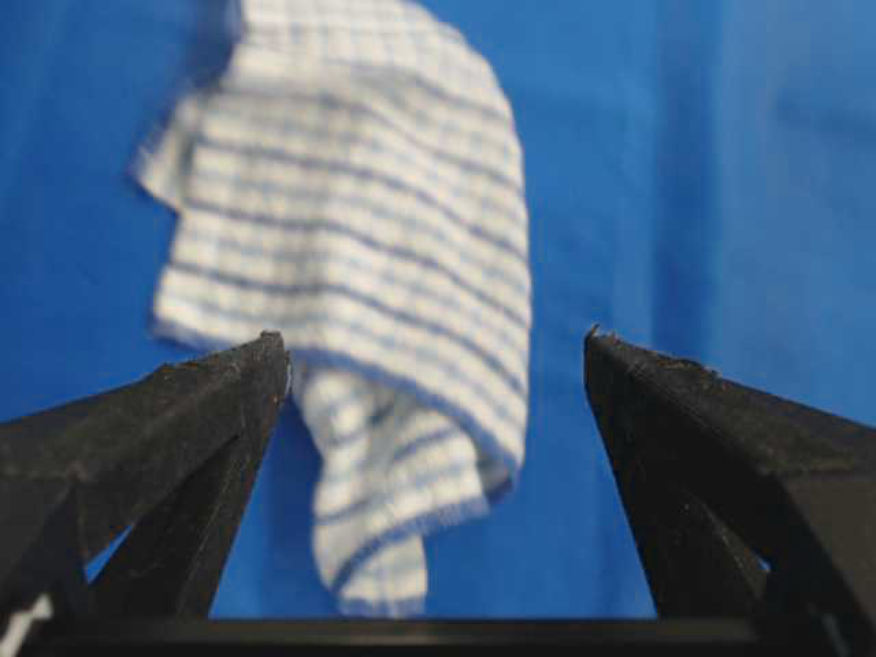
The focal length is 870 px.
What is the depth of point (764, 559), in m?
0.092
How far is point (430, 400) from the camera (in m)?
0.327
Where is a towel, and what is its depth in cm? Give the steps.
Location: (342, 177)
Edges: (155, 325), (530, 287)
Size in the image = √((530 - 155)² + (325 - 287)²) = 377 px
Physical size ≈ 15.9 cm
Distance from the camera = focal length × physical size / size in the image = 870 × 15.9 / 377 = 36.7 cm
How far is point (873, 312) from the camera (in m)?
0.402
